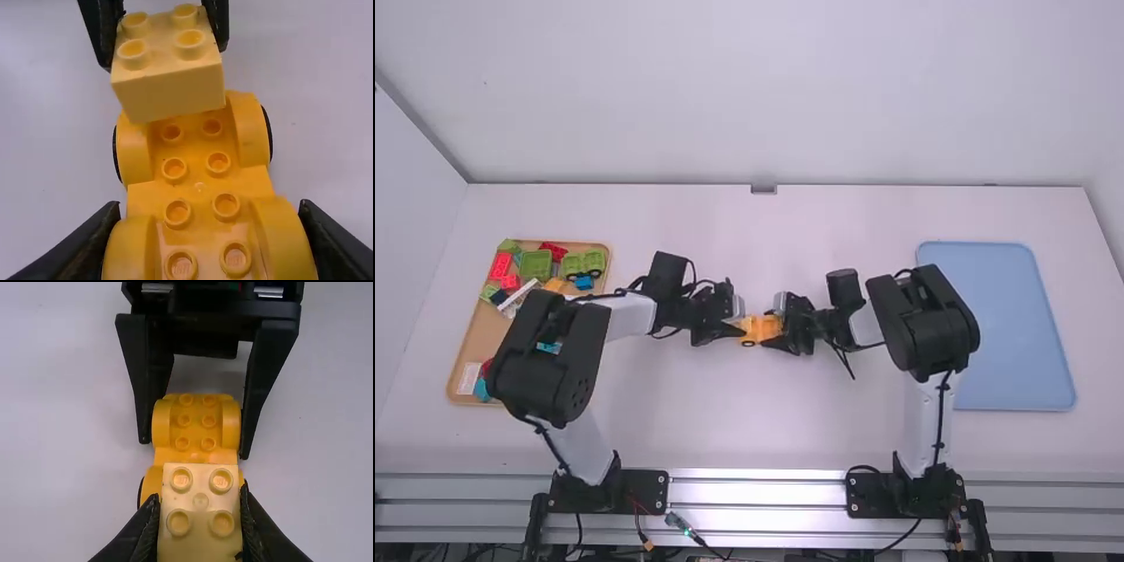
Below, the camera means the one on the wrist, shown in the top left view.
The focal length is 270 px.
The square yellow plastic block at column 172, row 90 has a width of 0.032m.
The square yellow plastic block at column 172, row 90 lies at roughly 0.082m from the camera.
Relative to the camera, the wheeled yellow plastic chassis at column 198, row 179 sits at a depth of 0.095m.
